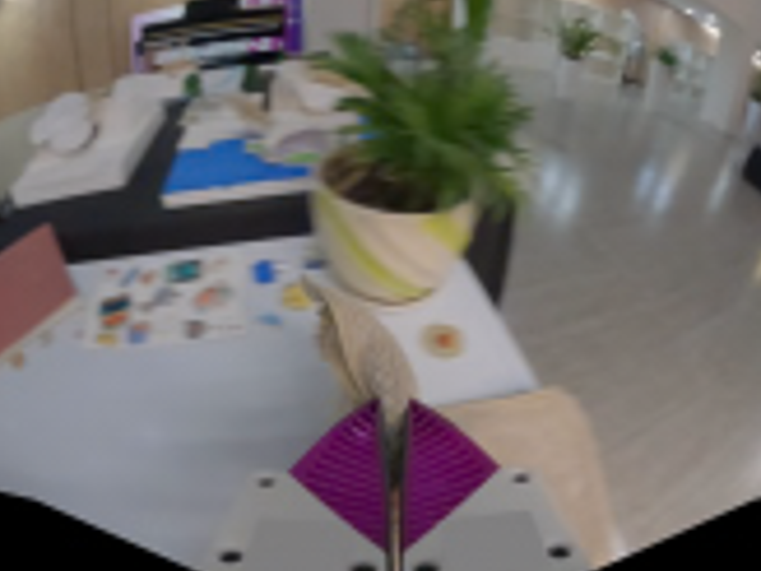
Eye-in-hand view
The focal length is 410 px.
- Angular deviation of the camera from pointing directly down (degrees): 47
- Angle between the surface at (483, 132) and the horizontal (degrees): 81
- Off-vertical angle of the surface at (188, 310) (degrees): 90
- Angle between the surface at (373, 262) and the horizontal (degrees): 83
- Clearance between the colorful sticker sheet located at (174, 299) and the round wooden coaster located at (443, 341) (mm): 203
